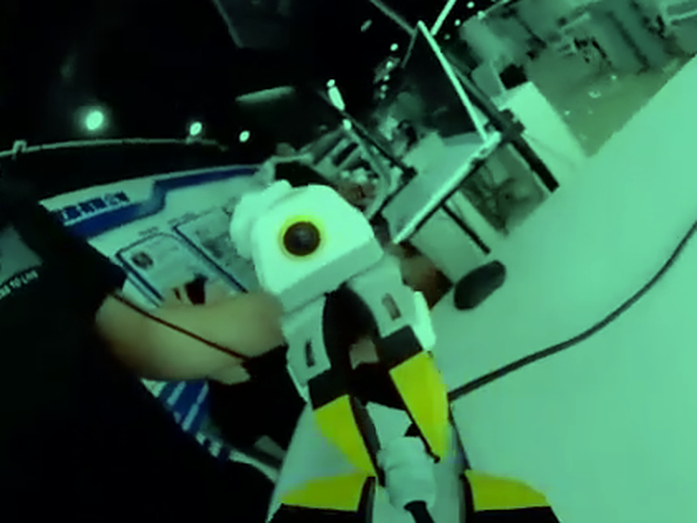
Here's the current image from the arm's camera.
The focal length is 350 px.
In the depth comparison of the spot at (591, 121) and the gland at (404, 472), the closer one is the gland at (404, 472).
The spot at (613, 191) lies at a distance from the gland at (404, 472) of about 0.5 m.
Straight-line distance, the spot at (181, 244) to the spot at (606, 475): 2.6 m.
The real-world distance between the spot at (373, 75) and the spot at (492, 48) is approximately 1.8 m.
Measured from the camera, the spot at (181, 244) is 2.3 m away.
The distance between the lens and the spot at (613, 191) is 0.4 m.
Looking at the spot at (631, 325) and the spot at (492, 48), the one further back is the spot at (492, 48).
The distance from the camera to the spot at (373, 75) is 4.6 m.
